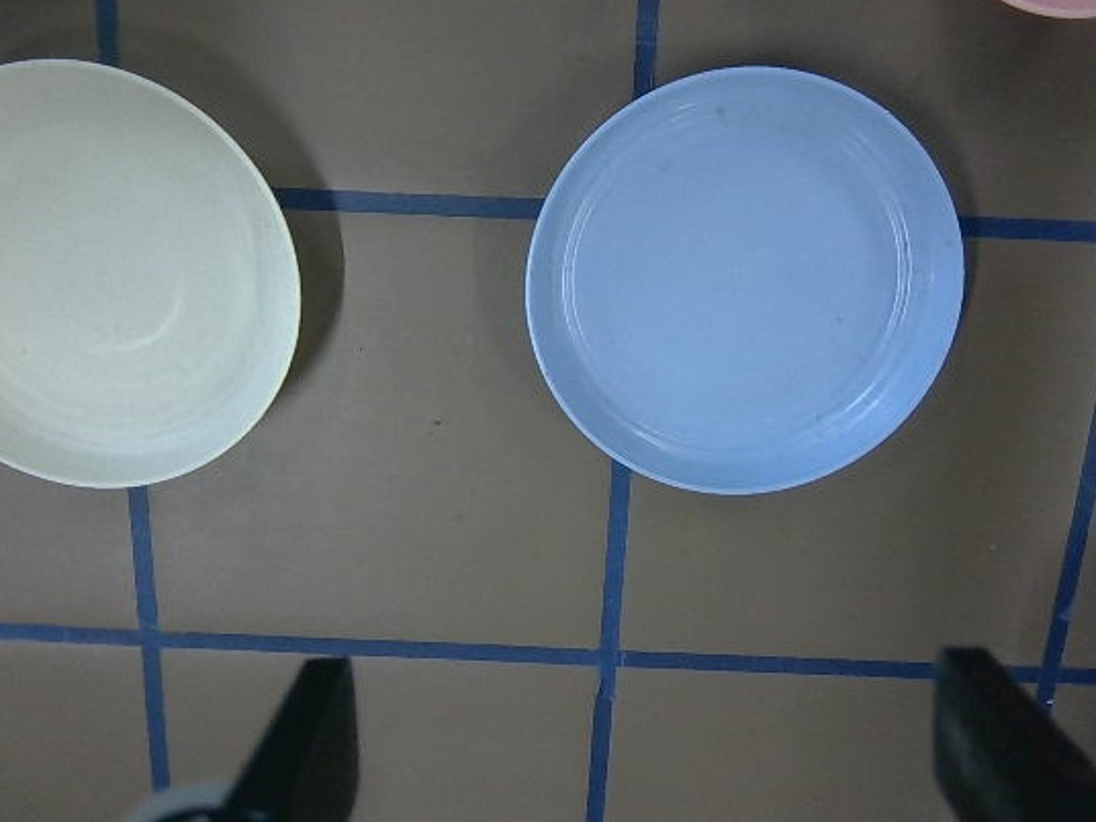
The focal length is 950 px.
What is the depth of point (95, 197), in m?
0.44
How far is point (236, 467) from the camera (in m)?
0.48
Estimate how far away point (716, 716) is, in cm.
52.0
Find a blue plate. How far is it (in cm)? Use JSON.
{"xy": [747, 279], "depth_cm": 45.3}
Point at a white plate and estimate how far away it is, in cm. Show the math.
Pixel: (84, 270)
Edge pixels: (105, 66), (105, 487)
Size in the image = 487 - 66 = 421 px
Real size ≈ 20.0 cm
Depth = focal length × real size / size in the image = 950 × 20.0 / 421 = 45.1 cm
